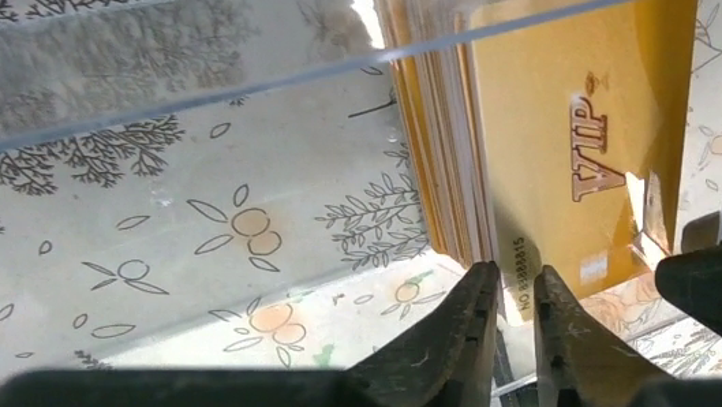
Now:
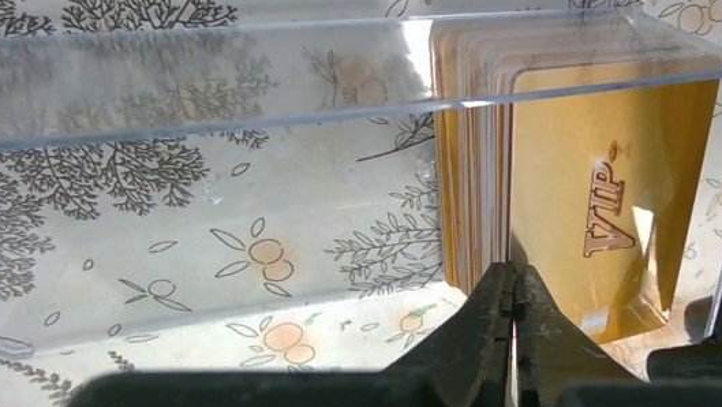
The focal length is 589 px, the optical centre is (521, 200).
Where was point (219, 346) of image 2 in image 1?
[199, 332]
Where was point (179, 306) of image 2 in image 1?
[154, 289]
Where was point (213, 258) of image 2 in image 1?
[192, 233]
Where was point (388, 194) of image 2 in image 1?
[382, 153]
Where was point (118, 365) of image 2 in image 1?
[85, 360]
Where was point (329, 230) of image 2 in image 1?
[320, 195]
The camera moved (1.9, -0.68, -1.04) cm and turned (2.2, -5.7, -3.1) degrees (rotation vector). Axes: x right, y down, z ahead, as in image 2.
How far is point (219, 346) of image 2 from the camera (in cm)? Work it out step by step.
Match in image 1: (199, 332)
Lens distortion: small
With the camera's turn undone = (199, 332) rotated by (-2.2, 5.7, 3.1) degrees = (262, 334)
Disparity in x = 262 − 219 = 43 px
Pixels from centre = 262 − 521 = -259 px
Depth = (focal length × move right − pixels from centre × move ahead) / disparity = (589 × 1.9 − (-259) × (-1.04)) / 43 = (1119.1 − 269.36) / 43 = 849.74 / 43 = 19.8 cm
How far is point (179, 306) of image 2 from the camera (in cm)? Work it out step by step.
Match in image 1: (154, 289)
Lens distortion: small
With the camera's turn undone = (154, 289) rotated by (-2.2, 5.7, 3.1) degrees = (224, 289)
Disparity in x = 224 − 179 = 45 px
Pixels from centre = 224 − 521 = -297 px
Depth = (focal length × move right − pixels from centre × move ahead) / disparity = (589 × 1.9 − (-297) × (-1.04)) / 45 = (1119.1 − 308.88) / 45 = 810.22 / 45 = 18.0 cm
